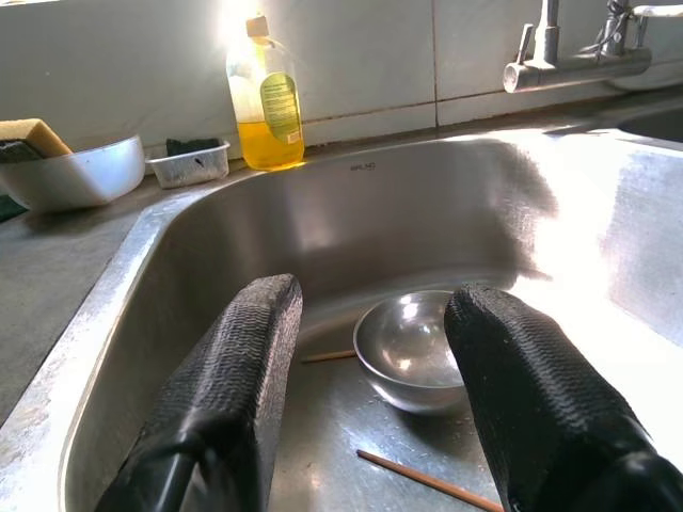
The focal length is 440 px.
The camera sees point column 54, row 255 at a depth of 0.318 metres.
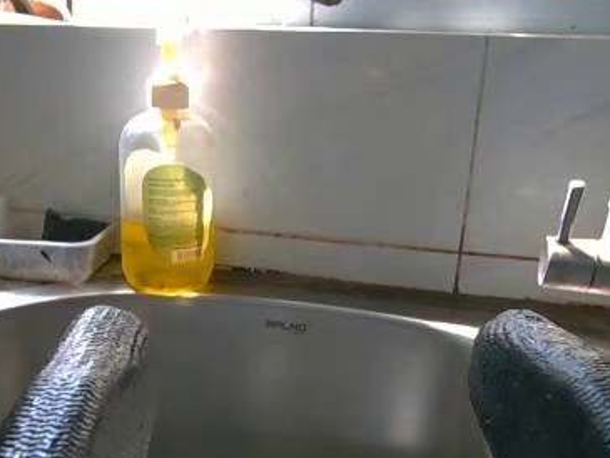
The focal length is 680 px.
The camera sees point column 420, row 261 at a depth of 0.521 metres.
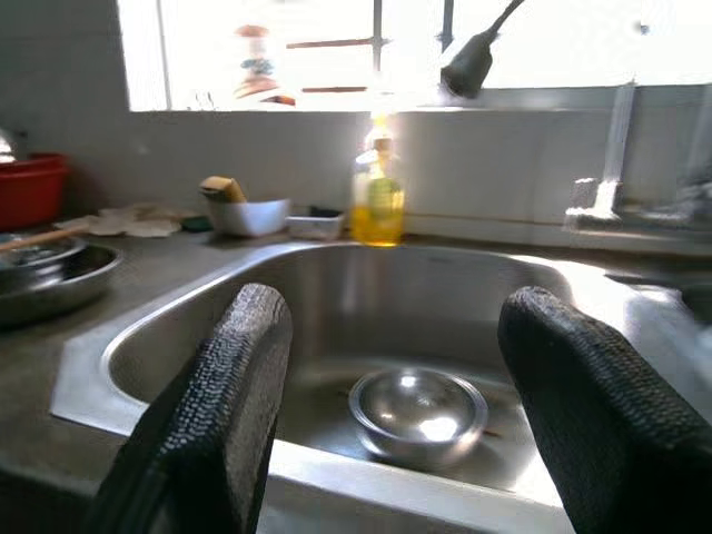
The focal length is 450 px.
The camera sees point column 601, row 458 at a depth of 0.065 metres.
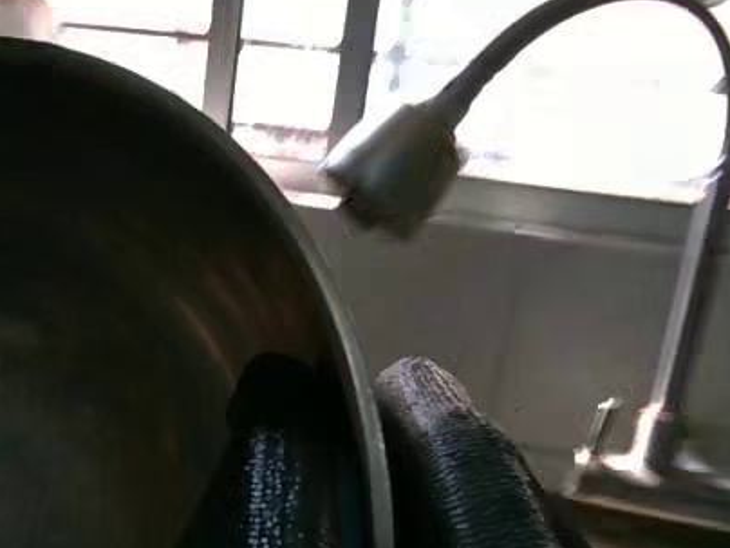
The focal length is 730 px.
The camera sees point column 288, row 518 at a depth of 0.061 metres.
